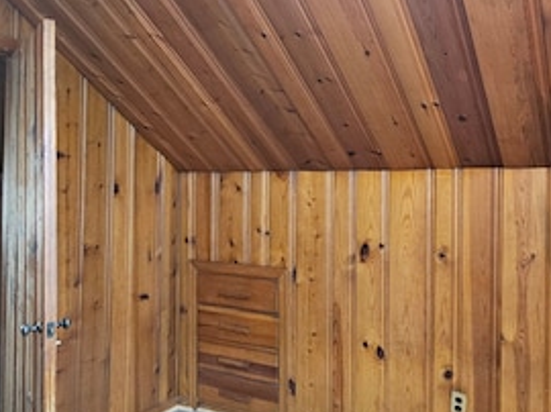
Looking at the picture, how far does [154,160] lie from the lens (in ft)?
10.8

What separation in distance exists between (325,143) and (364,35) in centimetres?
81

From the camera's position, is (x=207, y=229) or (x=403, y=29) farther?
(x=207, y=229)

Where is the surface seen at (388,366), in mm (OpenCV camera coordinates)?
(612, 834, 2719)

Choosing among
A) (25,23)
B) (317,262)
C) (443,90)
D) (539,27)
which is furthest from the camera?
(317,262)

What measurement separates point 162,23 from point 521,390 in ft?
7.59

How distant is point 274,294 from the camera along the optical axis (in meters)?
3.11

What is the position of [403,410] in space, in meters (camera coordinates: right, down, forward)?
(0.67, 1.05, 2.67)

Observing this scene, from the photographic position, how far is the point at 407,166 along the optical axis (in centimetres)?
256

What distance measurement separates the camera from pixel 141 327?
10.8 ft

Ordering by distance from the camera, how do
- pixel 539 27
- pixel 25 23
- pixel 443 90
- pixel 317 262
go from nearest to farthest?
pixel 539 27
pixel 443 90
pixel 25 23
pixel 317 262

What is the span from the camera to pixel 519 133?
2.09m

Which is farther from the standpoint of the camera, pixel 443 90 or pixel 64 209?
pixel 64 209

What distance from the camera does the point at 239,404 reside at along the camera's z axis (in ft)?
10.7

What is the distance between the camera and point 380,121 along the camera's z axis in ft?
7.60

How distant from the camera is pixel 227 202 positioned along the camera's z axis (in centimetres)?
327

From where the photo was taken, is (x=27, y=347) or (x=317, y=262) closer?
(x=27, y=347)

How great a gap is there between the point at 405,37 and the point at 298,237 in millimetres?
1451

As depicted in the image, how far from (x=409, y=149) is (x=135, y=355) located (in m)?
2.06

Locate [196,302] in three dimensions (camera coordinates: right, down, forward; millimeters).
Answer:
(-490, 619, 3452)

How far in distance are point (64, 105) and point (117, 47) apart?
49 centimetres

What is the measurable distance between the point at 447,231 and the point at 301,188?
0.88m

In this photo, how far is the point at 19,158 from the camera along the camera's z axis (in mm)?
2335
